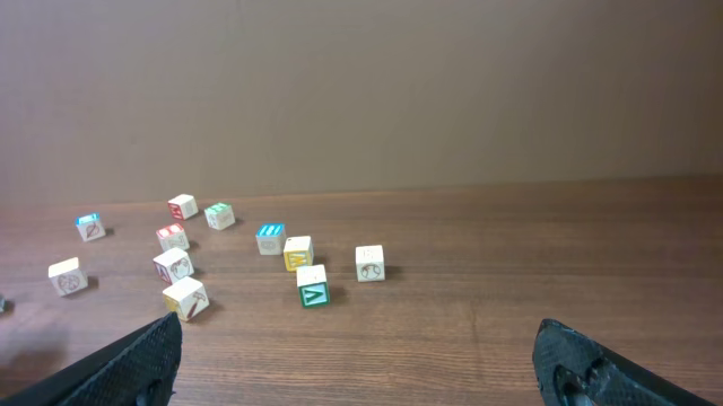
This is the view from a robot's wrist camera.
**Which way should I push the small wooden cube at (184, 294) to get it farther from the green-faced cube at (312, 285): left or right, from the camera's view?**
left

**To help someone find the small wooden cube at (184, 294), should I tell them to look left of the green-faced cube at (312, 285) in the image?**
yes

